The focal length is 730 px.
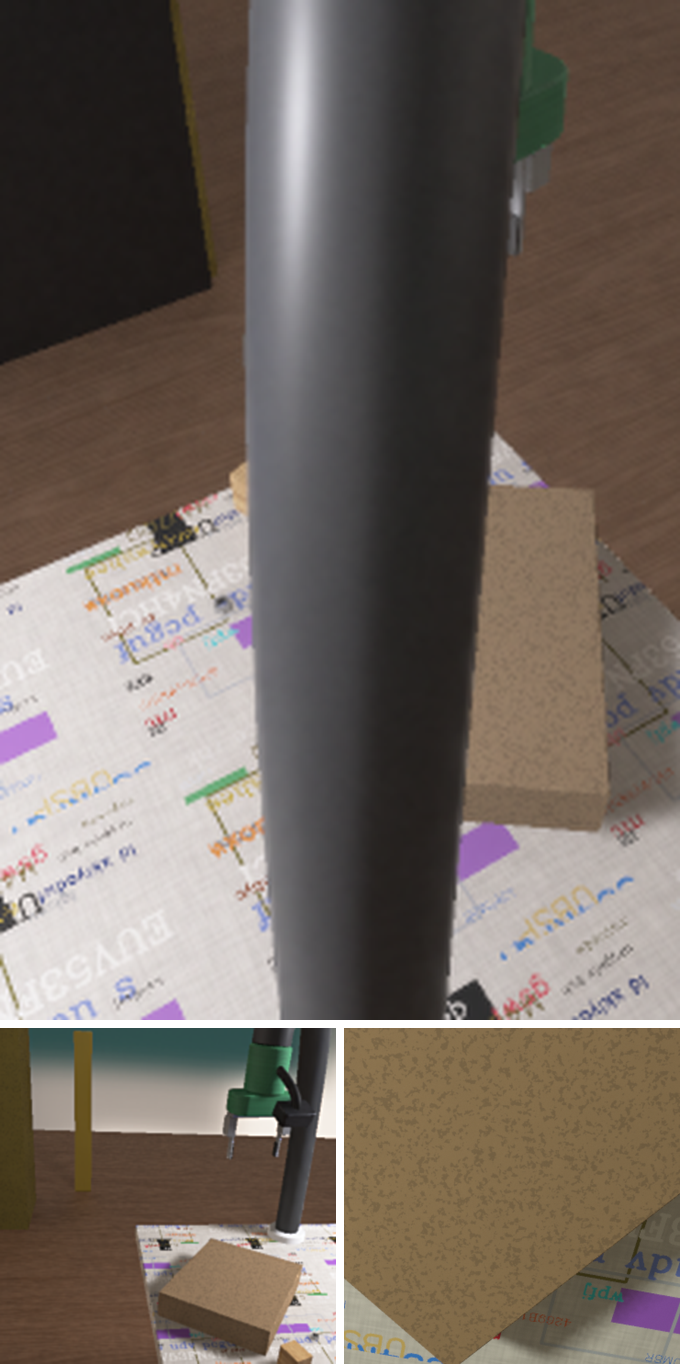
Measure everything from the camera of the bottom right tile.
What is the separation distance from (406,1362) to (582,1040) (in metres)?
0.238

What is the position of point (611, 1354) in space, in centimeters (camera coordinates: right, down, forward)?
(6.1, 9.8, 45.6)

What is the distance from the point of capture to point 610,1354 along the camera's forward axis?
456mm

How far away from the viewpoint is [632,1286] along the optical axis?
1.432ft

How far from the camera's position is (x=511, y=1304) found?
1.252 feet

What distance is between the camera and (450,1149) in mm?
346

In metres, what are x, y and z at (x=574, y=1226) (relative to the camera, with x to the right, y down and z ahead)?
(0.031, 0.015, 0.364)

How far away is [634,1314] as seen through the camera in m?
0.444

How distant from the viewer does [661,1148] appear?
1.140ft

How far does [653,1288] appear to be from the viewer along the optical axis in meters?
0.437

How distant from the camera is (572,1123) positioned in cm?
34.2

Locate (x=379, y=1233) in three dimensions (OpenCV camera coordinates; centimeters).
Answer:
(-6.6, 1.9, 36.4)

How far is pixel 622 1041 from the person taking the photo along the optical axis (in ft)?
1.072
